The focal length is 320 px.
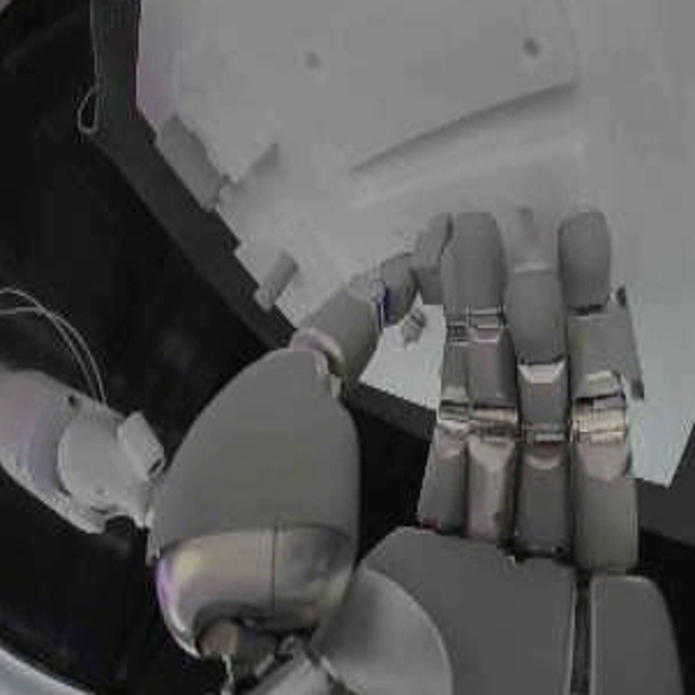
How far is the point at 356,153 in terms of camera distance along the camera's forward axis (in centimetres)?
13.1

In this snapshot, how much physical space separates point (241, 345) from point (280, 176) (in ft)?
1.983

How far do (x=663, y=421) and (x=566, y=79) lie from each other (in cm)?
16.4

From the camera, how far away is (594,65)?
0.180 feet

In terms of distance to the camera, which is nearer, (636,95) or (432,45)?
(636,95)

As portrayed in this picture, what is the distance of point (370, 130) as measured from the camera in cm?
11.7

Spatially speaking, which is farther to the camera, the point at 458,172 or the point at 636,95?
the point at 458,172

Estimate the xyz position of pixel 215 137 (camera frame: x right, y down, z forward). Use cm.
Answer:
(-9.2, -11.1, 18.6)

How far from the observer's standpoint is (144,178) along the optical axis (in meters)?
0.448

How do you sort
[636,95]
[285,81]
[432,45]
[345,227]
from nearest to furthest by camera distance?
[636,95]
[432,45]
[285,81]
[345,227]

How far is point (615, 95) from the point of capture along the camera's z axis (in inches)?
2.19

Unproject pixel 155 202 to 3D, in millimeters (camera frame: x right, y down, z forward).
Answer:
(-352, -205, 495)

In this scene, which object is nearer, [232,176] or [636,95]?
[636,95]

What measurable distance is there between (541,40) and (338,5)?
0.069 m

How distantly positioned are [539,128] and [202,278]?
2.359ft

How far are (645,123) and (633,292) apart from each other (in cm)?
6.0

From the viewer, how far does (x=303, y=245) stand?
0.224 meters

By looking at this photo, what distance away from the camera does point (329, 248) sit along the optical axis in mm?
217

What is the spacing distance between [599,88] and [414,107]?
6.2cm

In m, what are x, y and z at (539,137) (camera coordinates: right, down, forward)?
(0.060, -0.056, 0.081)

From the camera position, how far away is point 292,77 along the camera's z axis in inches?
4.82

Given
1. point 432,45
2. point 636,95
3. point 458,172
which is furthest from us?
point 458,172

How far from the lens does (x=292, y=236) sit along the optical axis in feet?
0.733
